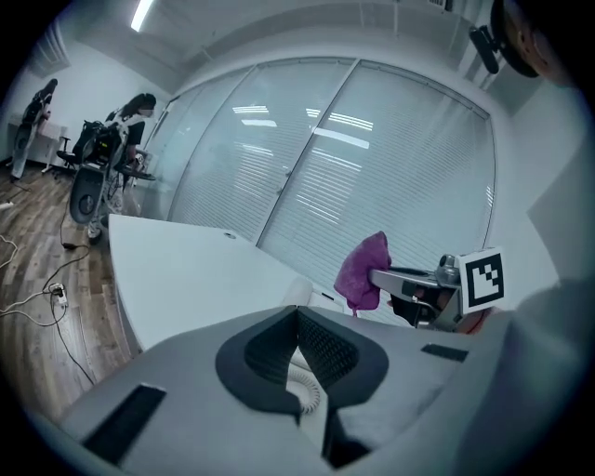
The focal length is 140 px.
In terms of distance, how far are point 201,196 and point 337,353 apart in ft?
4.00

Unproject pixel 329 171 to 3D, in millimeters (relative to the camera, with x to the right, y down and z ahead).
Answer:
(167, -331, 663)

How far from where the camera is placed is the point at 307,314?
0.319 feet

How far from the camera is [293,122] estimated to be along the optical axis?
73.1cm

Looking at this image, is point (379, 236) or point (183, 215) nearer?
point (379, 236)

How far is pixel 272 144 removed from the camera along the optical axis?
763 millimetres

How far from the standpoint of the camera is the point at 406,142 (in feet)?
1.77

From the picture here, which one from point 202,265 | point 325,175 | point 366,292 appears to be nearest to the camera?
point 366,292

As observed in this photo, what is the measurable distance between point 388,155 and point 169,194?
187.0 cm

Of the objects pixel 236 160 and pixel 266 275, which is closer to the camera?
pixel 266 275

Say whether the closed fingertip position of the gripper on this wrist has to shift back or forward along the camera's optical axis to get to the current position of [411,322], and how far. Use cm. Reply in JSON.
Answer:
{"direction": "forward", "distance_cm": 5.2}

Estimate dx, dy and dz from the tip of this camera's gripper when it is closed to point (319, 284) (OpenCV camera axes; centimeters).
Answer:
(10.2, 17.5, 54.4)

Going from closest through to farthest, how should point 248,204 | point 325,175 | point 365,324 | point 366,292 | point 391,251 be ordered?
point 365,324 → point 366,292 → point 391,251 → point 325,175 → point 248,204

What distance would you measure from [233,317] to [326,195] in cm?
61.9

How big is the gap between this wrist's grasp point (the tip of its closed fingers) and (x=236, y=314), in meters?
0.22

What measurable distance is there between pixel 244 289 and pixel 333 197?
55.1 centimetres

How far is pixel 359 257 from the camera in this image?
0.22 meters

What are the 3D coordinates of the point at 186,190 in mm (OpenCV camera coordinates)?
(-975, -415, 1026)

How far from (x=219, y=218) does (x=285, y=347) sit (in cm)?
93.9

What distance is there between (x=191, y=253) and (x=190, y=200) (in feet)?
3.05

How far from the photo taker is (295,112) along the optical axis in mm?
733

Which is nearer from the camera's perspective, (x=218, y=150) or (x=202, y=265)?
(x=202, y=265)

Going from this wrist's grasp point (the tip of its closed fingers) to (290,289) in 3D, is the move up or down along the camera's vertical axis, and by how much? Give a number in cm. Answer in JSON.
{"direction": "down", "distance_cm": 7.0}

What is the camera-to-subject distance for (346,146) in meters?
0.64

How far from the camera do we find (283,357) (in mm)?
84

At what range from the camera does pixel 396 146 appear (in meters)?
0.56

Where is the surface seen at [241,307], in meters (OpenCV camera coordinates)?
(-0.120, 0.154, 0.276)
